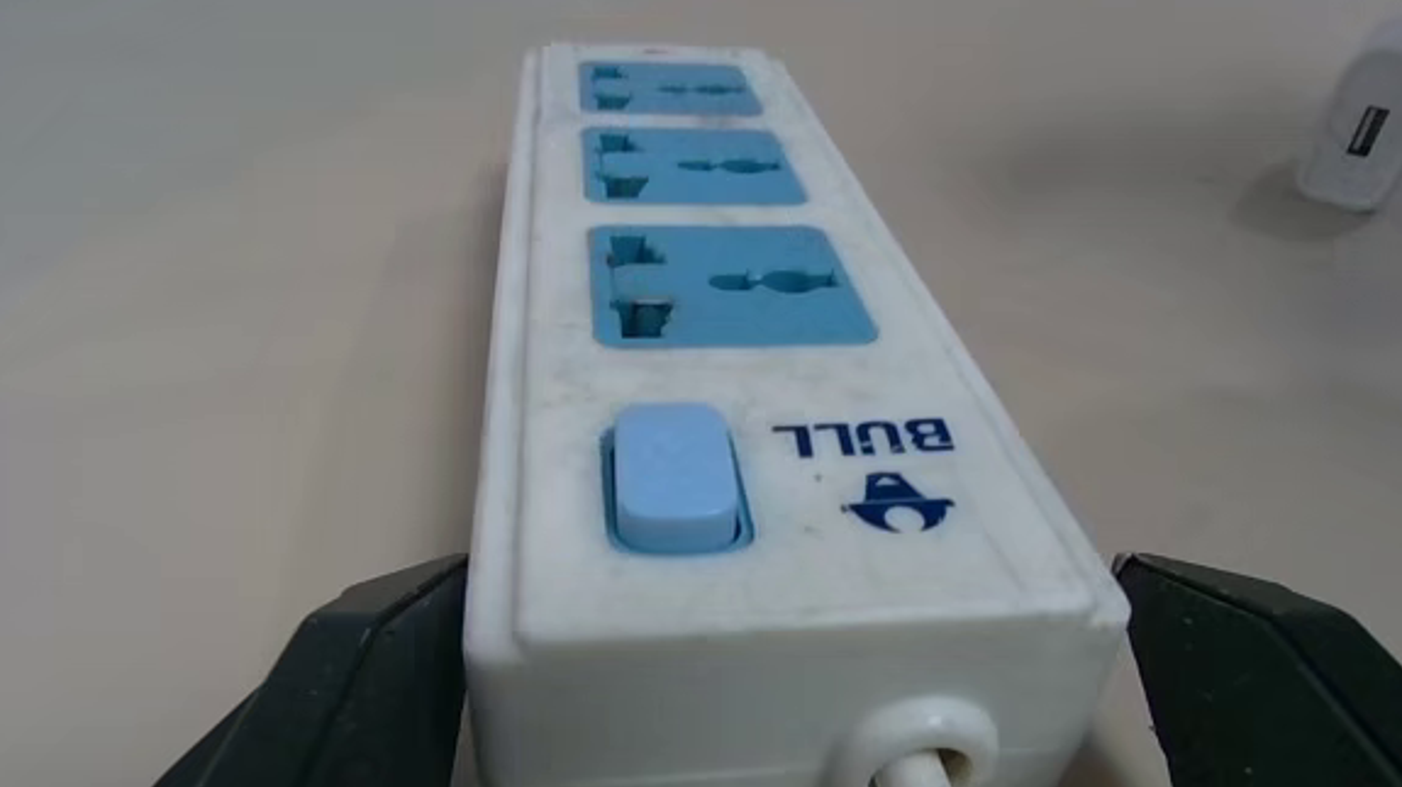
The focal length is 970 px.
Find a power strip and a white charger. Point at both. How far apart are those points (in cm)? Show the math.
Power strip: at (757, 420), depth: about 9.8 cm
White charger: at (1381, 110), depth: about 21.4 cm
Gap in the image plane: about 16.9 cm
Depth gap = 21.4 - 9.8 = 11.6 cm
Distance = sqrt(gap in the image plane^2 + depth gap^2) = sqrt(16.9^2 + 11.6^2) = 20.5 cm
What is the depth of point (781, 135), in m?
0.16
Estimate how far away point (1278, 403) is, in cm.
15.9
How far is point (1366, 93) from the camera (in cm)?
21.5
